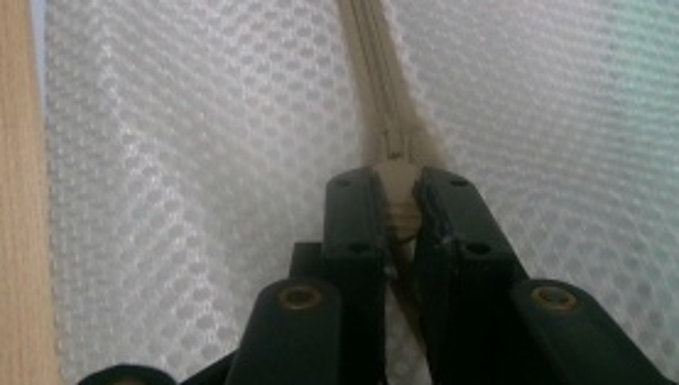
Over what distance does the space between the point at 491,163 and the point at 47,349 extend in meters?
0.113

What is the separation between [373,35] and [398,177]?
0.035 m

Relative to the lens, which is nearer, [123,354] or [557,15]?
[123,354]

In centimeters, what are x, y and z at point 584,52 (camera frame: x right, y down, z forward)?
(6.4, -3.6, 13.8)

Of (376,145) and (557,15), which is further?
(557,15)

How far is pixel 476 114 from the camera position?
0.132 m

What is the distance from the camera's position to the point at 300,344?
0.206 ft

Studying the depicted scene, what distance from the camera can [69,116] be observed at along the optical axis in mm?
126

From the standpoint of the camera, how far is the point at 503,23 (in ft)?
0.458

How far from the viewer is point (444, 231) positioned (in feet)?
0.268

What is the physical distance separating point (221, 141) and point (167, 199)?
0.021m

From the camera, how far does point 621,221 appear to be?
4.79 inches

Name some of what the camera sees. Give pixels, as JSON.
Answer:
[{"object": "mesh", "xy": [192, 82]}]

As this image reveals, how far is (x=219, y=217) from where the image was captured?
10.0 cm

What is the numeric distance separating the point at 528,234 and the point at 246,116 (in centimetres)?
6.2

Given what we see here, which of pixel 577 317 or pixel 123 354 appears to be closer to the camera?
pixel 577 317

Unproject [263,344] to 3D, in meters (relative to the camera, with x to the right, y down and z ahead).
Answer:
(-0.009, 0.018, 0.063)

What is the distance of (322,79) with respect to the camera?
0.113m
